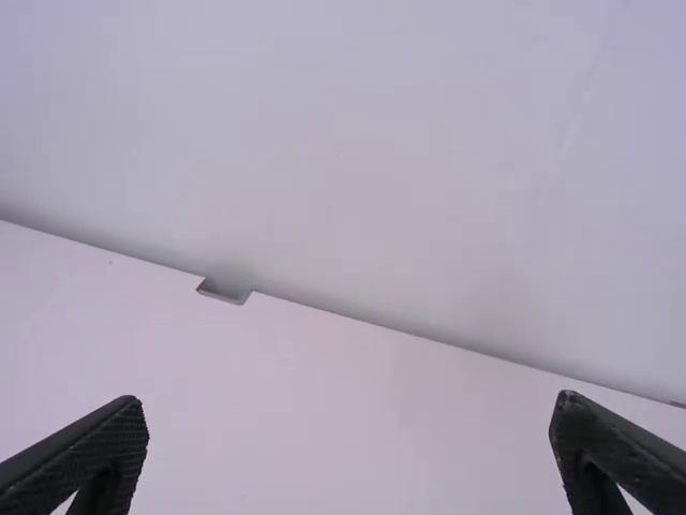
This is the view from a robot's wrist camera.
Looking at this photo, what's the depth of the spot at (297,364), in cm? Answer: Around 46 centimeters.
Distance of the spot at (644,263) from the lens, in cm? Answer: Around 42 centimeters.
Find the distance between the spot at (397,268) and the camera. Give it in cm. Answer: Around 50 centimeters.
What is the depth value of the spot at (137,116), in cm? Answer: Around 47 centimeters.
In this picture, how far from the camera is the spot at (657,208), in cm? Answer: Around 39 centimeters.
